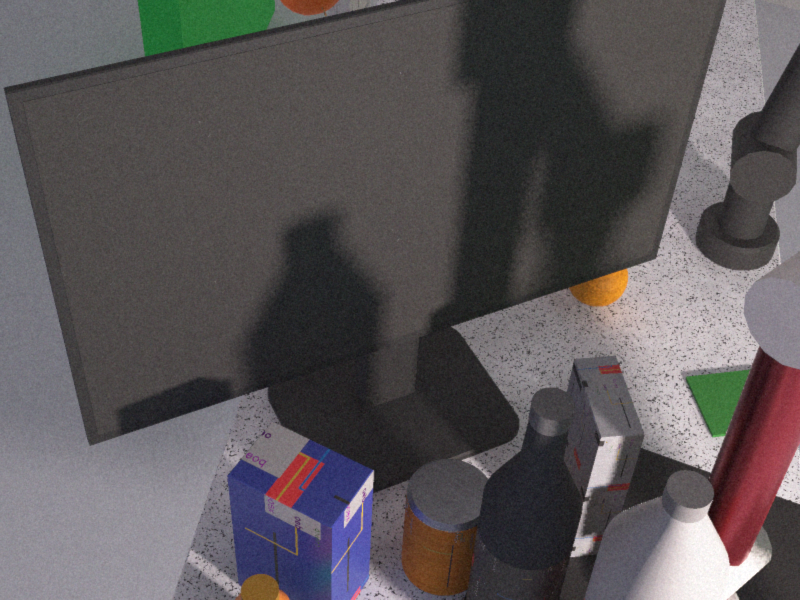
distance from camera to the box located at (600,445) ... 94.8 centimeters.
distance from the box located at (600,445) to the can located at (441,525) ... 14.6 centimeters.
the bottle located at (529,512) to the point at (18,348) straight line ... 172.9 centimeters.
estimated 3D distance, the point at (477,562) to the monitor located at (352,208) ... 30.2 centimeters.
camera depth of the monitor located at (352,208) ... 95.4 centimeters.
the point at (425,243) z-depth ... 102.4 centimeters.
the point at (63,371) compared to the point at (379,533), nearer ... The point at (379,533).
range to the bottle located at (529,512) ... 84.8 centimeters.
